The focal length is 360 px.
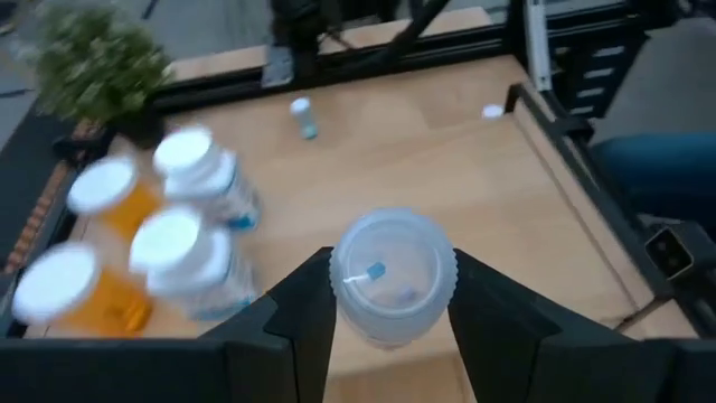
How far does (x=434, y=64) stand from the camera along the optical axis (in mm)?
637

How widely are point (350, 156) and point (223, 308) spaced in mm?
170

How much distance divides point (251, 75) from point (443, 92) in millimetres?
350

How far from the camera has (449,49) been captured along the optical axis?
63.9 centimetres

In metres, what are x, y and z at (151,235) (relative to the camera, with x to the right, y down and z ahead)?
(-0.118, 0.017, 0.203)

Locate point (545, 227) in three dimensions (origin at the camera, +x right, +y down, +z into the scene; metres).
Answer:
(0.136, 0.017, 0.265)

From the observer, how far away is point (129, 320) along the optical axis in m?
0.247

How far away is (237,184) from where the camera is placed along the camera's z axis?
265mm

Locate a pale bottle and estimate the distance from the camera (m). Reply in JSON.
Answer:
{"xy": [391, 279], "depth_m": 0.090}

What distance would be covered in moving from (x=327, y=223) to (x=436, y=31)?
0.568 m

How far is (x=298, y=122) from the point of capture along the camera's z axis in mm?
599

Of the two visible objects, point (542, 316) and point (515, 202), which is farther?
point (515, 202)

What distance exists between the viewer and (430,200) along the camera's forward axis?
29.4 centimetres

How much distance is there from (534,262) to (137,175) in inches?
11.58

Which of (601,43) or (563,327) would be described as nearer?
(563,327)

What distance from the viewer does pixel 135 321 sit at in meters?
0.250

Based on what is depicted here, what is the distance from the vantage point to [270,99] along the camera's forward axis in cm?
64.7

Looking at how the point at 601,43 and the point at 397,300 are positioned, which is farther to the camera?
the point at 601,43
